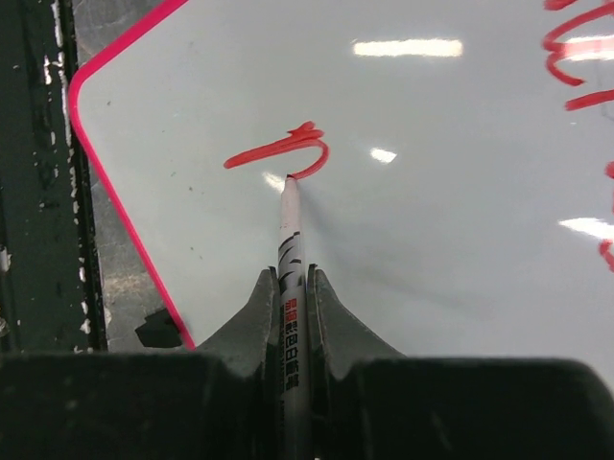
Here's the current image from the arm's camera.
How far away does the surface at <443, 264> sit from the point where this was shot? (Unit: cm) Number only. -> 16.9
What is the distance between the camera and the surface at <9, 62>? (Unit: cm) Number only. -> 23.0
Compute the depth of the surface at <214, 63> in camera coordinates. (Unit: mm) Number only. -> 174
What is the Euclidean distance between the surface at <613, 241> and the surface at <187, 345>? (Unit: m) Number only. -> 0.213
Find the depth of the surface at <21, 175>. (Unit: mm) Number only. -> 237
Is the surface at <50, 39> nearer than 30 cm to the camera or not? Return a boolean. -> True
